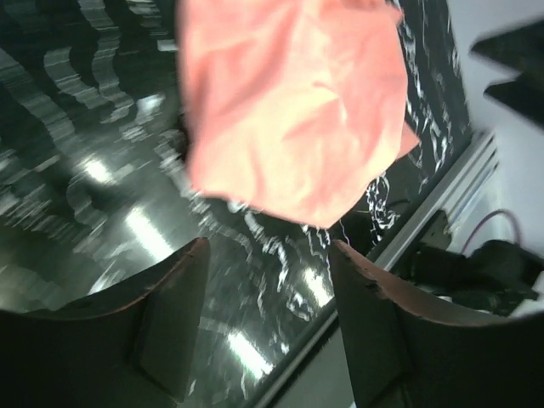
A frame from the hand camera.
In this image, the spot at <391, 14> is behind the spot at <315, 65> by roughly five centimetres.
The spot at <518, 160> and the spot at <223, 326> are sixty-two centimetres apart.
The spot at <391, 14> and the spot at <242, 295> sit about thirty-three centimetres from each other.
Going straight from the spot at <445, 36> to the spot at <483, 72> covers eleven centimetres.
